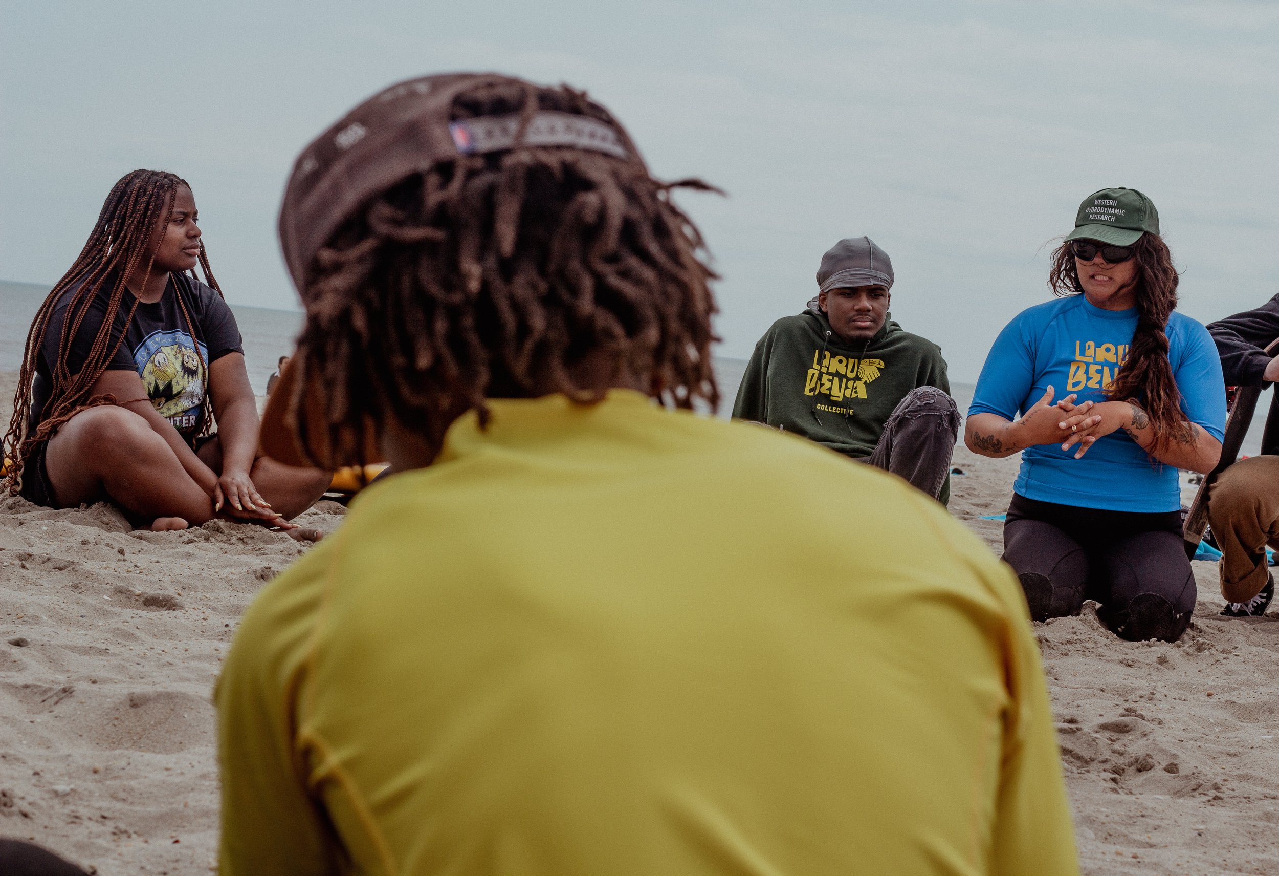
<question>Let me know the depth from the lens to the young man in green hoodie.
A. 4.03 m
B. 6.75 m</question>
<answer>A</answer>
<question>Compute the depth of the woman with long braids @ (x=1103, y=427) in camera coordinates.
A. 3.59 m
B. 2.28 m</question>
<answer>A</answer>
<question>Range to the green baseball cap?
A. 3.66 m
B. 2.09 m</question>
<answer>A</answer>
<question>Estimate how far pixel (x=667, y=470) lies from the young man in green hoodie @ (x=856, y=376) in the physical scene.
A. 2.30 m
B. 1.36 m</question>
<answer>A</answer>
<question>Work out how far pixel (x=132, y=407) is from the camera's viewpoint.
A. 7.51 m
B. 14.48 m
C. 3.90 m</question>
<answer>C</answer>
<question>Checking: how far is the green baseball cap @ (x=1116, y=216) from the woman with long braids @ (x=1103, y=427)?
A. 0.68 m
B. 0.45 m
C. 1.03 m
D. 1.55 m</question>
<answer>B</answer>
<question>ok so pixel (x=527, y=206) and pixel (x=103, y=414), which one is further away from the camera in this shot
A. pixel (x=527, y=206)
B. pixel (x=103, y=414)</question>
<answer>B</answer>
